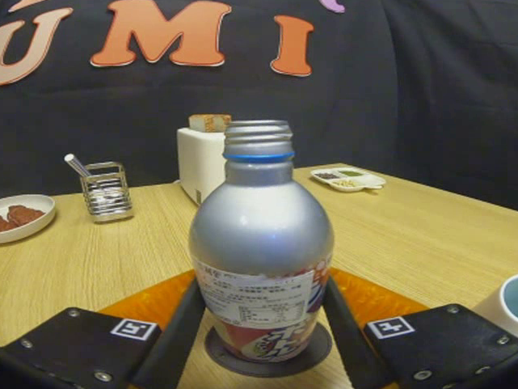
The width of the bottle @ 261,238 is 5.8 centimeters.
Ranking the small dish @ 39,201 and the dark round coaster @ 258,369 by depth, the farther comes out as the small dish.
